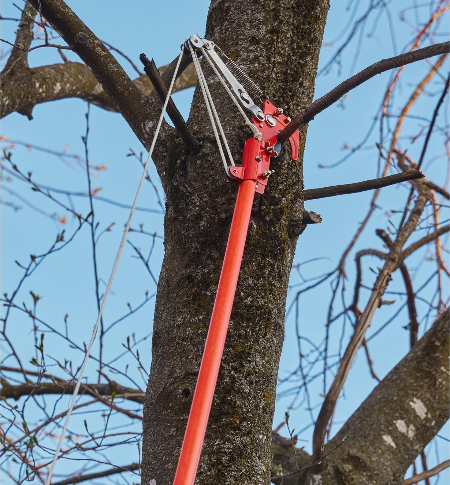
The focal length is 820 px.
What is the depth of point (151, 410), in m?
1.119
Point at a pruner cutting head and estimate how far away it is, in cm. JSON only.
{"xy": [244, 96], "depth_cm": 121.6}
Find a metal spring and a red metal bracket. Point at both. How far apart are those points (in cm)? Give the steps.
Metal spring: pixel (245, 80), depth ~ 123.0 cm
Red metal bracket: pixel (264, 148), depth ~ 118.5 cm
Difference across the image ~ 11.0 cm
Depth difference = 123.0 - 118.5 = 4.5 cm
Distance = sqrt(difference across the image**2 + depth difference**2) = sqrt(11.0**2 + 4.5**2) = 11.9 cm
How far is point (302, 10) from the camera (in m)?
1.366
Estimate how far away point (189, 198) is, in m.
1.212
